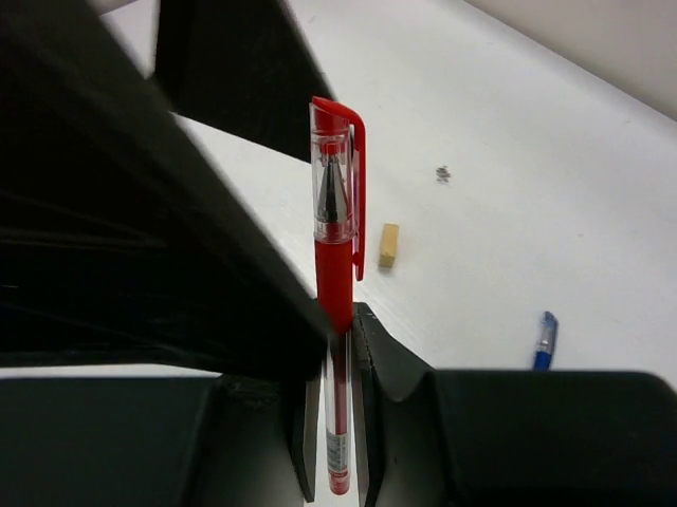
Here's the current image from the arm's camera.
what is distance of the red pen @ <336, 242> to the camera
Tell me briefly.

The z-distance from the camera to the red pen @ <336, 242> is 11.2 centimeters.

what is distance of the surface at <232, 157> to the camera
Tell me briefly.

The z-distance from the camera to the surface at <232, 157> is 42.7 centimeters.

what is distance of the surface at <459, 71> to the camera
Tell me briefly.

The z-distance from the camera to the surface at <459, 71> is 50.2 centimeters.

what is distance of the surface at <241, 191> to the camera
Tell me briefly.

The z-distance from the camera to the surface at <241, 191> is 40.5 centimeters.

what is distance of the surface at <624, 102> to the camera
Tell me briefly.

The z-distance from the camera to the surface at <624, 102> is 47.7 centimeters.

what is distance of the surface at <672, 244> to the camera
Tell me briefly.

The z-distance from the camera to the surface at <672, 244> is 38.1 centimeters.

